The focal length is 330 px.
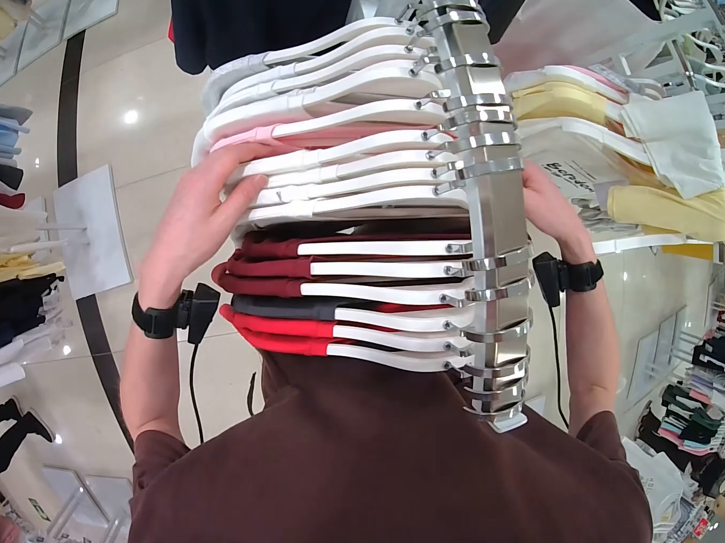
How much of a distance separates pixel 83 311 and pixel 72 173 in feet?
2.297

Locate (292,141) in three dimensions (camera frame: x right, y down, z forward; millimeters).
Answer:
(-76, -147, 343)

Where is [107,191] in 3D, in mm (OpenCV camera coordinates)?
(-1117, -384, 1103)

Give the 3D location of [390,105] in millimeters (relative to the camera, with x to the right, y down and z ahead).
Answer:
(27, -144, 259)

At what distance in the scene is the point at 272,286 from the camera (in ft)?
1.091

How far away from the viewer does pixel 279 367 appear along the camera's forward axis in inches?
19.42

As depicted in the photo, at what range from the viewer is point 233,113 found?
0.986ft

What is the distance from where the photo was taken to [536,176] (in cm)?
34.2

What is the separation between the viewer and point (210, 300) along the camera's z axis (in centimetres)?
32.5

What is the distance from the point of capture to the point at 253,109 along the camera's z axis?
0.961ft

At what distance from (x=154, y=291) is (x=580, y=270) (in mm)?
483

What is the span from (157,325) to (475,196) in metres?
0.310

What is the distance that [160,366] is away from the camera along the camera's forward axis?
30.3 cm

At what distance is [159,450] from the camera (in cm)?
26.1

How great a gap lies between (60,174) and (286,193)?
63.87 inches

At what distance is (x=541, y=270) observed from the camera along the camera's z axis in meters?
0.383

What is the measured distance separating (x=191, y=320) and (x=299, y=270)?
0.137 m
